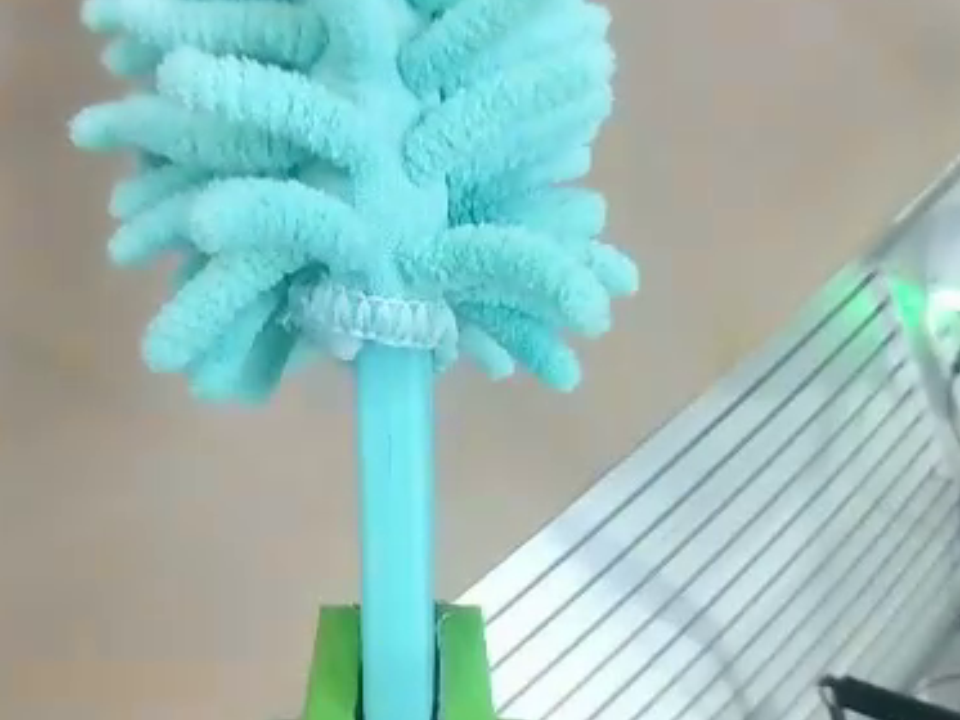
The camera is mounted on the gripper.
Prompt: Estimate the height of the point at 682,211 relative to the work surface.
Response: Its height is 0.0 cm.

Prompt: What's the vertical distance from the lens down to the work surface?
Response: It's 35.6 cm up.

